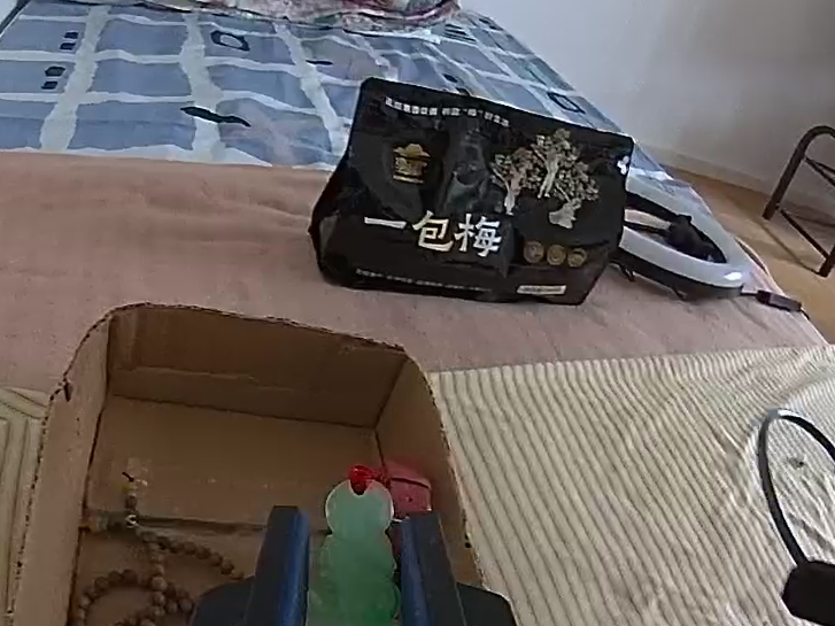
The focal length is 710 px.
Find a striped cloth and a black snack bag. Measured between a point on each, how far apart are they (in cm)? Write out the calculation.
Striped cloth: at (617, 516), depth ~ 40.2 cm
Black snack bag: at (450, 194), depth ~ 50.0 cm
Gap across the image ~ 23.1 cm
Depth gap = 50.0 - 40.2 = 9.8 cm
Total distance = sqrt(gap across the image**2 + depth gap**2) = sqrt(23.1**2 + 9.8**2) = 25.1 cm
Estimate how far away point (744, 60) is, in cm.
184.7
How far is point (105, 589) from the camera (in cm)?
28.5
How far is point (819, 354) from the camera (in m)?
0.627
